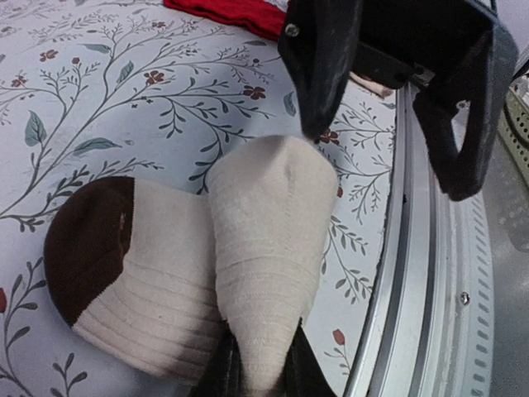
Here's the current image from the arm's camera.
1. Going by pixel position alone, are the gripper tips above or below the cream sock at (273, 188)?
Below.
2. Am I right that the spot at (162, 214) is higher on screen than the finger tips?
Yes.
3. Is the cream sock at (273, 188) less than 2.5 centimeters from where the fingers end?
No.
